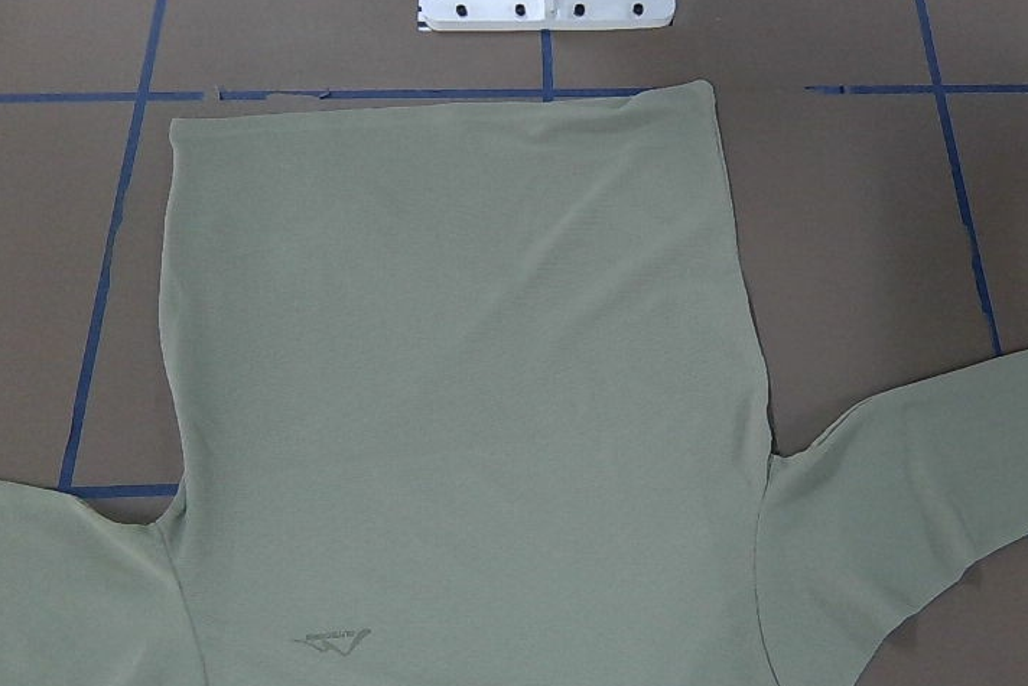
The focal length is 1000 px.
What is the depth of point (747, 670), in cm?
77.5
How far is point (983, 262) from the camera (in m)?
0.938
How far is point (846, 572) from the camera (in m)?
0.796
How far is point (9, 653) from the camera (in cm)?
75.5
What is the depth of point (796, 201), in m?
0.960
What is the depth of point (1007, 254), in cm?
94.4
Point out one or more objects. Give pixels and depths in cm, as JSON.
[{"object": "olive green long-sleeve shirt", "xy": [484, 507], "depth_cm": 81.6}]
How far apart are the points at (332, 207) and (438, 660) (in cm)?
42.7
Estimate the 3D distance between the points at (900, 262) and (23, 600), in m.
0.794
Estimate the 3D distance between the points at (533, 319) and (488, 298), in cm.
4.5
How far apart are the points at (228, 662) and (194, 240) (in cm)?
38.0
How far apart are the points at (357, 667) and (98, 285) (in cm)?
41.9
